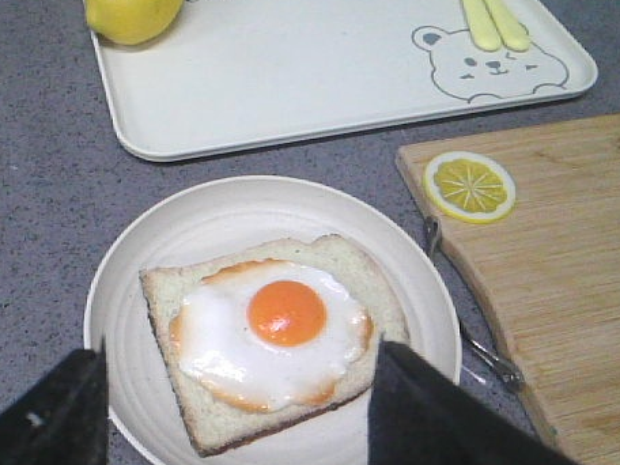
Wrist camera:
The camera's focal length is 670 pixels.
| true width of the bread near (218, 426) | 13.2 centimeters. |
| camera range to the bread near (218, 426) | 32.3 centimeters. |
